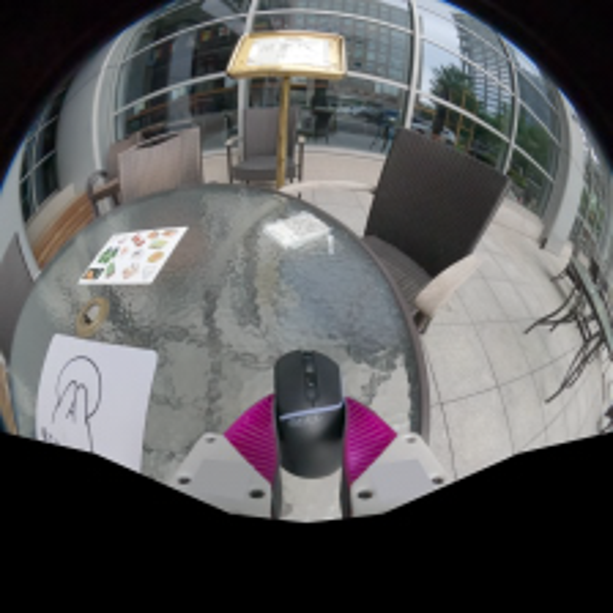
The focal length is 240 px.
camera to the point at column 192, row 294 distance pls
Answer: 28.7 centimeters.
camera to the point at column 217, row 299 distance pls
Answer: 28.4 centimeters.
camera to the point at column 154, row 173 distance pls
Answer: 92.1 centimeters.
